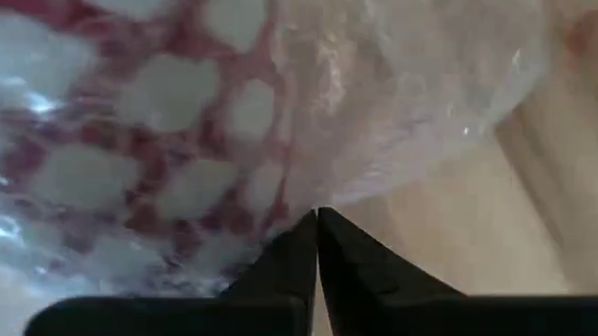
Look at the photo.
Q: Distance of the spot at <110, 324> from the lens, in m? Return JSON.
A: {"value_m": 0.033}
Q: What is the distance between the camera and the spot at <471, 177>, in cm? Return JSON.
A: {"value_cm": 13.3}
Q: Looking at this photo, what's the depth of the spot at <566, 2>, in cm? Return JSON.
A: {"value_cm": 14.0}
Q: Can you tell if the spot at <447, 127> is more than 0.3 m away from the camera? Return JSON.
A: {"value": false}
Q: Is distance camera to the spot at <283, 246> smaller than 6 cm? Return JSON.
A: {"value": false}
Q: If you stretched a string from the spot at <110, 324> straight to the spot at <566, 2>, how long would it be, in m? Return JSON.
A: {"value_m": 0.184}
